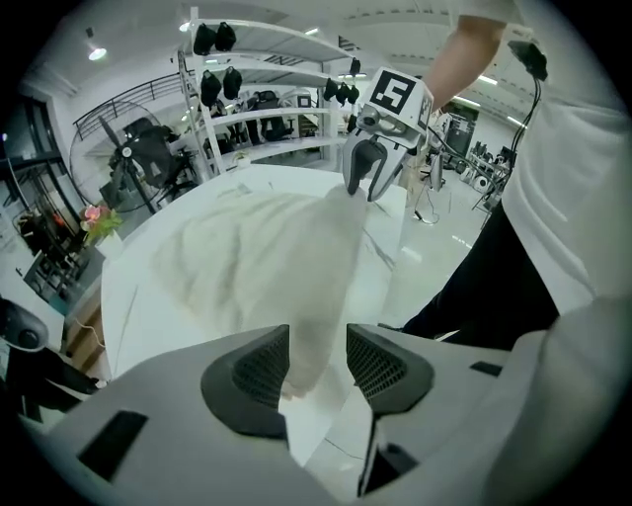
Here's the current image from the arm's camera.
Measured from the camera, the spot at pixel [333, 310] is 16 centimeters away.
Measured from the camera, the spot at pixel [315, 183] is 40 centimeters away.
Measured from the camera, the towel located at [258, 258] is 21 centimeters away.
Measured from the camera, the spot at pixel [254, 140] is 213 centimeters away.
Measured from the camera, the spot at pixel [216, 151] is 89 centimeters away.
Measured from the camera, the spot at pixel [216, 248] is 23 centimeters away.
